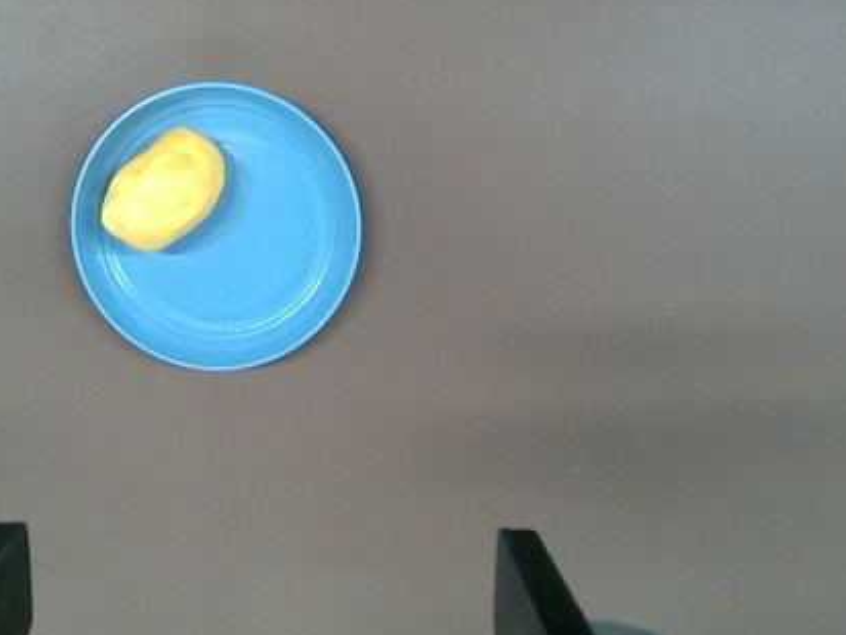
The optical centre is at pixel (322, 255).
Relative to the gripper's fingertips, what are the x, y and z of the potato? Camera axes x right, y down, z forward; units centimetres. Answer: [-9.1, -10.1, 34.9]
